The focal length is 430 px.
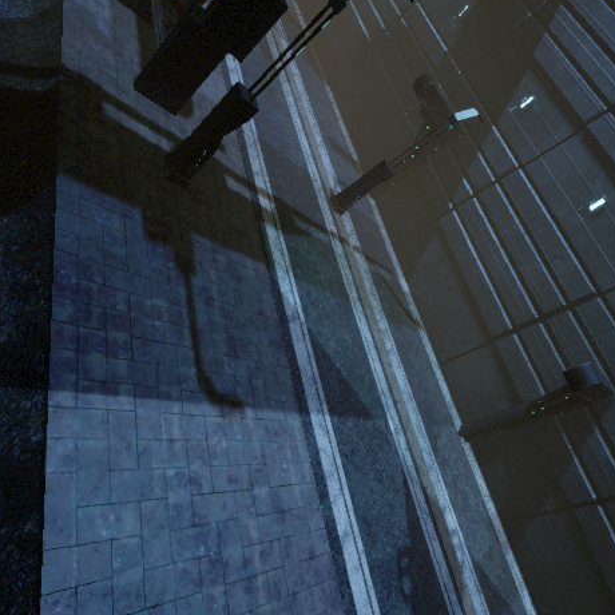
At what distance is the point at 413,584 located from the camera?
30.4 feet

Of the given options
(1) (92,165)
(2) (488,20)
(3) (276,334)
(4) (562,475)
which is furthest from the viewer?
(2) (488,20)

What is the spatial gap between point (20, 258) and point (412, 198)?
17.2 metres

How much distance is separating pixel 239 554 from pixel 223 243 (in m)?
6.40

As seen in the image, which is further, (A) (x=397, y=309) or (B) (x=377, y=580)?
(A) (x=397, y=309)

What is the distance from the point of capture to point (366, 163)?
2266cm

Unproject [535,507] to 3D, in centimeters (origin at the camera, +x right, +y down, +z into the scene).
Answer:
(762, 674, 1424)

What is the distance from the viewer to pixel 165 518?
573 centimetres

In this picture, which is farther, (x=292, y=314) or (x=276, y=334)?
(x=292, y=314)

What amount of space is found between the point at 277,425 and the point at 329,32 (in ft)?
88.4

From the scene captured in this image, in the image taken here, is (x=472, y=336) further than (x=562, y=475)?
Yes

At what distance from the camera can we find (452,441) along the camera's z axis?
14.8 metres

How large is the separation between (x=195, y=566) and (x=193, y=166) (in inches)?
297

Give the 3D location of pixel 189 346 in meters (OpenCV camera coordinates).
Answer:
(-2.13, 0.72, 7.59)

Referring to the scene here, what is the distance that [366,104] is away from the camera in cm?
2369

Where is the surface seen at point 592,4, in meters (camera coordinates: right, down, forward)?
(10.83, -11.47, 17.09)

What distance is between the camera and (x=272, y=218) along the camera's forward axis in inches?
487

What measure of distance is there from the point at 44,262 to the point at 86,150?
2.72 m

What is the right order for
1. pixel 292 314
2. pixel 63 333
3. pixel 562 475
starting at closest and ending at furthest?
pixel 63 333
pixel 292 314
pixel 562 475

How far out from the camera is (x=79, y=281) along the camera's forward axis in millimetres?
6518

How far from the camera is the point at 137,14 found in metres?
11.9

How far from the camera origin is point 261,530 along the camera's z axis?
22.5 ft

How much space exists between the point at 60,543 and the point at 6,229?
4849 millimetres
